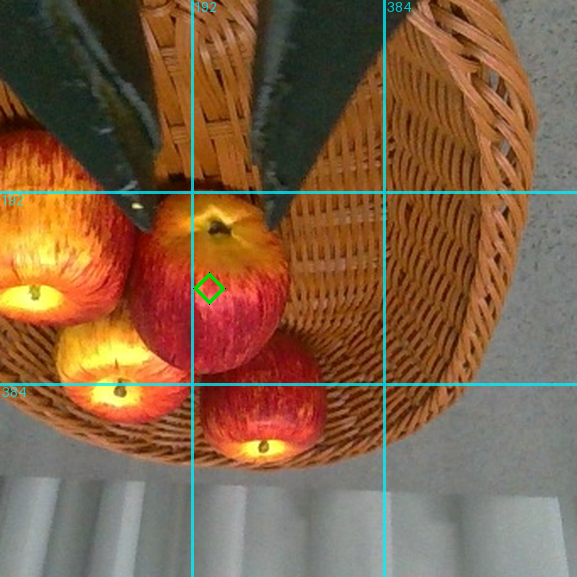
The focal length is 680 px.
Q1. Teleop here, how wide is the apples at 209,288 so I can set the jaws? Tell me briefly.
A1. The real-world width of the apples at 209,288 is close to 6.3 cm.

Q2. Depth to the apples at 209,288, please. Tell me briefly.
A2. The apples at 209,288 appears at a camera distance of 25.6 cm.

